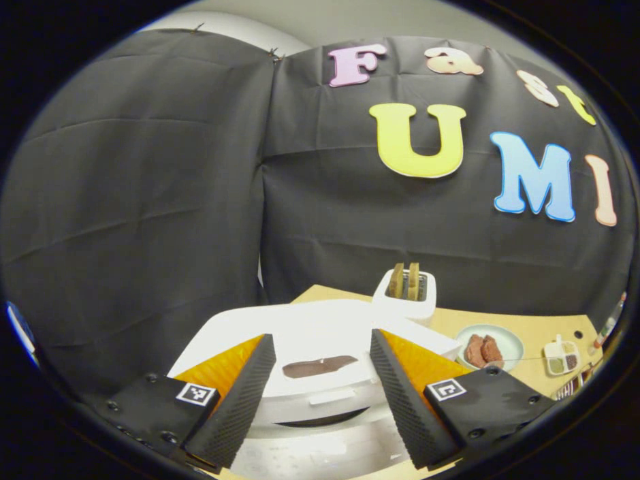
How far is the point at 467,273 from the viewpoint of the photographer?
0.626 meters

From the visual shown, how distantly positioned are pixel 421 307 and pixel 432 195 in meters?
0.443

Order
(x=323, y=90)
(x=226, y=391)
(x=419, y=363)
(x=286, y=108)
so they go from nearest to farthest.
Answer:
(x=226, y=391) < (x=419, y=363) < (x=323, y=90) < (x=286, y=108)

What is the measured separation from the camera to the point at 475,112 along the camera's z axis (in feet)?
1.572

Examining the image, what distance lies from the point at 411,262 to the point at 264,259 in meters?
0.676

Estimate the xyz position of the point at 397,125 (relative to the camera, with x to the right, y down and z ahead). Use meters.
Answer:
(0.276, -0.460, 0.635)

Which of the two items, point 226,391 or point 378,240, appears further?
point 378,240

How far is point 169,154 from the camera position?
1.872ft

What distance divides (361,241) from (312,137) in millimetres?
518

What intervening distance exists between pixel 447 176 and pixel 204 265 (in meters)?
0.932

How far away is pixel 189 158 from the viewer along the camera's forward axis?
0.636m

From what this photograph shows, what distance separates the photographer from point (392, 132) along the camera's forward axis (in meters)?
0.651

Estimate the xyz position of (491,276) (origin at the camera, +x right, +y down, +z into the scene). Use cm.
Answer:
(60.4, 14.0, 57.7)

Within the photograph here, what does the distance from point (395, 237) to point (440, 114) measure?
54.2 centimetres

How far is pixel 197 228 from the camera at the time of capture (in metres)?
0.702

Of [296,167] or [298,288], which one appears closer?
[296,167]

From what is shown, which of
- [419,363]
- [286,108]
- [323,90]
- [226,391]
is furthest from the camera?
[286,108]

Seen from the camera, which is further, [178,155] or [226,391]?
[178,155]

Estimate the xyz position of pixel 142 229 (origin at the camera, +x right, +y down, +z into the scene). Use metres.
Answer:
(-0.575, -0.041, 0.533)

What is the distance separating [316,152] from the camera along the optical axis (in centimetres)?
79.9

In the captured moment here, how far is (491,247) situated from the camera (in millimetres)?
567

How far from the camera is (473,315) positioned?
0.565 m

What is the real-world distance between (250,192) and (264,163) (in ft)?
0.596
